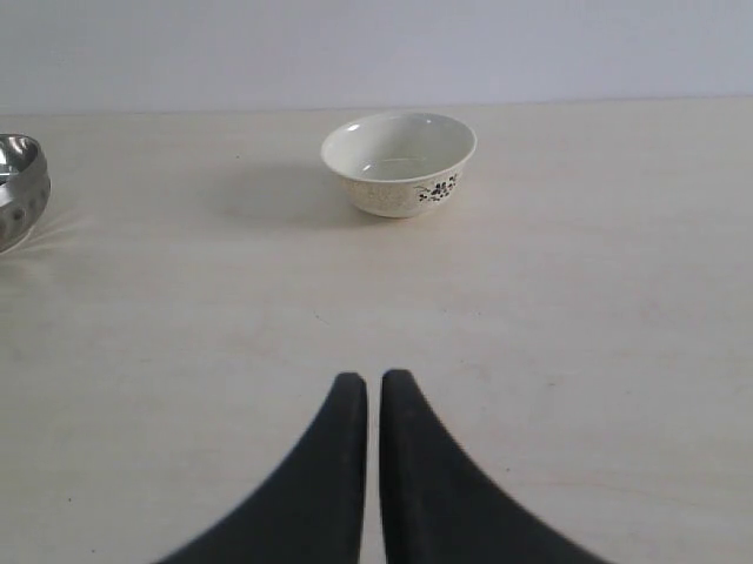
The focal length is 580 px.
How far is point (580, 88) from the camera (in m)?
0.632
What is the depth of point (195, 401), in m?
0.345
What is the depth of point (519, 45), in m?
0.612
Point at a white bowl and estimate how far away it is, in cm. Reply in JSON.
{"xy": [398, 163], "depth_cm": 52.4}
